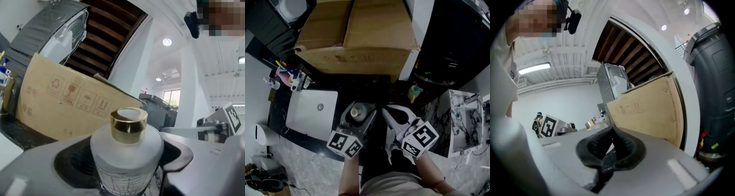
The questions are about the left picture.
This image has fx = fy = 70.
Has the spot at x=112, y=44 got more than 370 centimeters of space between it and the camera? no
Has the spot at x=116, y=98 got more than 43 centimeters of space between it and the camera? no
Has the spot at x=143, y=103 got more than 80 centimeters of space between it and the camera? no
